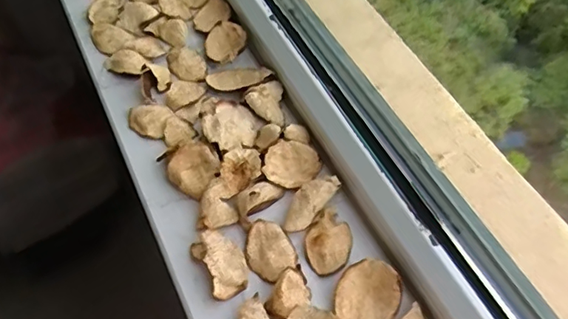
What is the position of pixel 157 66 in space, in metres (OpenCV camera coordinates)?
(-0.121, -0.088, 0.505)

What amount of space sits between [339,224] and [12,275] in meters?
1.00

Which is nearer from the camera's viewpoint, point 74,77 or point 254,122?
point 254,122

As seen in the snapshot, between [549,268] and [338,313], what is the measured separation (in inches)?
7.19

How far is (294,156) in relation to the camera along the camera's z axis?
456 mm

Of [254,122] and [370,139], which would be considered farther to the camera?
[254,122]

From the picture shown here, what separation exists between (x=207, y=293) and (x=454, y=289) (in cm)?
17.6

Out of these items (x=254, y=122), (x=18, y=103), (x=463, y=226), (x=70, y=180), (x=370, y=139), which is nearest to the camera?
(x=463, y=226)

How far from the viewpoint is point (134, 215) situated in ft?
4.27

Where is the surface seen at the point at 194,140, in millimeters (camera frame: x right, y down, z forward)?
(-77, -16, 454)

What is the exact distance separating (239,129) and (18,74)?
0.86 metres

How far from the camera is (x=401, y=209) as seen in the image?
387 mm

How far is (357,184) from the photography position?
413 millimetres

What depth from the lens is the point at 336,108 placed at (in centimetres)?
44.3

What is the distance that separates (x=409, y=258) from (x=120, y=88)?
0.32 meters

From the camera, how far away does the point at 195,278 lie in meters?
0.40

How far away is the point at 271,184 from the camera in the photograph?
0.43 meters

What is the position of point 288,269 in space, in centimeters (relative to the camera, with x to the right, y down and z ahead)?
(0.3, 8.1, 38.8)

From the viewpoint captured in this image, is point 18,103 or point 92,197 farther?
point 92,197

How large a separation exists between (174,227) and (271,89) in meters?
0.15

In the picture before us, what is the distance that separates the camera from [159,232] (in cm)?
42.6

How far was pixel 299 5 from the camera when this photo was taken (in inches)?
20.13

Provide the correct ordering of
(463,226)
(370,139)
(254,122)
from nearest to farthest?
(463,226) → (370,139) → (254,122)
